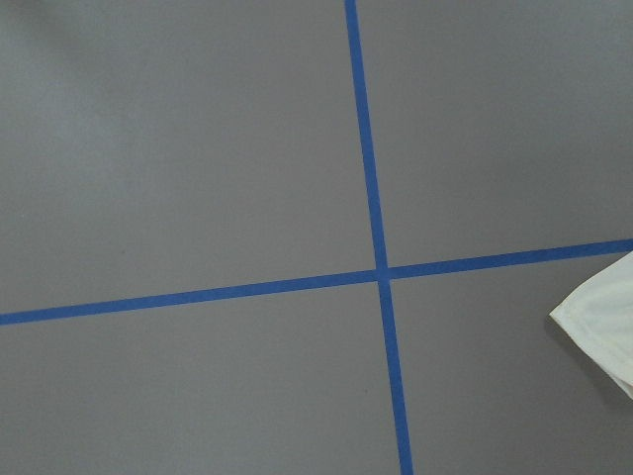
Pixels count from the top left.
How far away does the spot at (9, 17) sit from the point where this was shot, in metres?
0.445 metres
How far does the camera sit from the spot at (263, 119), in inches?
16.1 inches
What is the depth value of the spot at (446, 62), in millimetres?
395 millimetres
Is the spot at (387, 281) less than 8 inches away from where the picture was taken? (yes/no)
no
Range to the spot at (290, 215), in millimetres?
398 millimetres
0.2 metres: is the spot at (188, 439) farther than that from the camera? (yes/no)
yes
